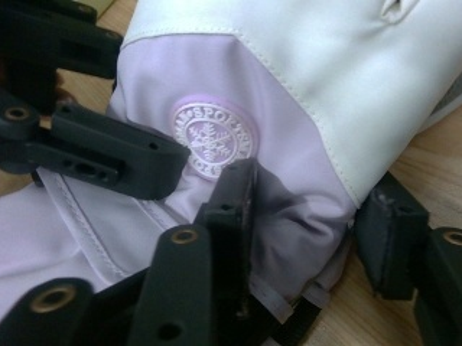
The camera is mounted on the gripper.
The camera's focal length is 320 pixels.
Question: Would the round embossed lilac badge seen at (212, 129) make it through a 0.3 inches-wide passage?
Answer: no

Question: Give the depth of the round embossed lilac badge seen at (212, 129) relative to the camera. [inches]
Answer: roughly 4.0 inches

